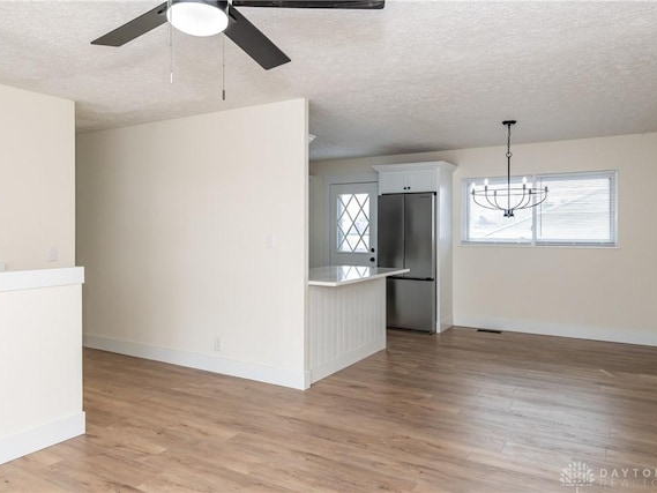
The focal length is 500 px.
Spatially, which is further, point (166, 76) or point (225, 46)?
point (166, 76)

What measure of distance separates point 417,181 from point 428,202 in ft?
1.11

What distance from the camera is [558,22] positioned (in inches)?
100

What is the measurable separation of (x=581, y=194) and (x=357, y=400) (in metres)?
4.03

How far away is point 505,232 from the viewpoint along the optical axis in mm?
6508

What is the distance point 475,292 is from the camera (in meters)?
6.65

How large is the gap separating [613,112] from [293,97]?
291 centimetres

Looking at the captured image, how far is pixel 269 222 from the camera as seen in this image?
4.28 m

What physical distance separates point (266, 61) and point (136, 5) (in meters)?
0.67

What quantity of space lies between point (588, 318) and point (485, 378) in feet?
7.73

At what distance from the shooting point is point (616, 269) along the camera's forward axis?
5826mm

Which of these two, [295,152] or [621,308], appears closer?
[295,152]

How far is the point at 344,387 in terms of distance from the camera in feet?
13.5

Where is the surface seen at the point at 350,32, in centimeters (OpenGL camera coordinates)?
(12, 115, -267)

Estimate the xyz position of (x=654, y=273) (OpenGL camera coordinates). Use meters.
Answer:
(3.66, -0.30, -5.65)

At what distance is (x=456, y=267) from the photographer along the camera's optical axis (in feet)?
22.2

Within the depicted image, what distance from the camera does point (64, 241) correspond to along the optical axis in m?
4.14

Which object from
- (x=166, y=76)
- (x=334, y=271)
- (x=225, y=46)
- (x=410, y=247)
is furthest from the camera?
(x=410, y=247)

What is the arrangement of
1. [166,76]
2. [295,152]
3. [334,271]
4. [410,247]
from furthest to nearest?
[410,247] > [334,271] > [295,152] > [166,76]

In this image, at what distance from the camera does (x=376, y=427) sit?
3.26 m

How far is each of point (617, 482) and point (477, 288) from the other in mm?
4133

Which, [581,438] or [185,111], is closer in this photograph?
[581,438]

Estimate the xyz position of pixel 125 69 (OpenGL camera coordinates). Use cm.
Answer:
(-137, 119, -331)
